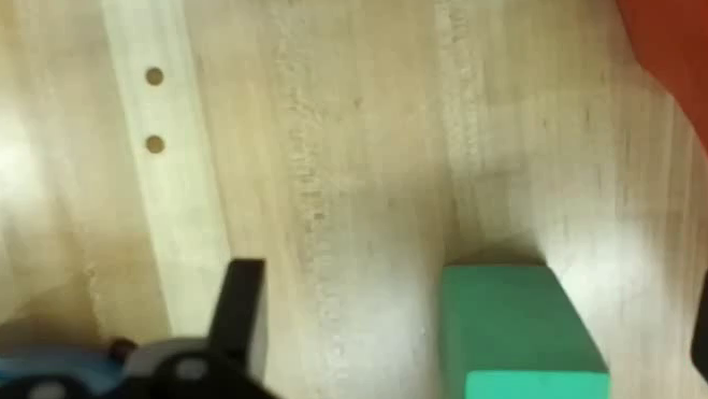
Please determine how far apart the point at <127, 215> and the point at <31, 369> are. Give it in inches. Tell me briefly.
approx 2.4 inches
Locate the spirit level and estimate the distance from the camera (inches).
I can't tell, because I don't see any spirit level.
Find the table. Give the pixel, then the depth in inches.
<318, 89>, 10.1 inches
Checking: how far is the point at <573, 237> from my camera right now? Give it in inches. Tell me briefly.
10.5 inches from the camera.
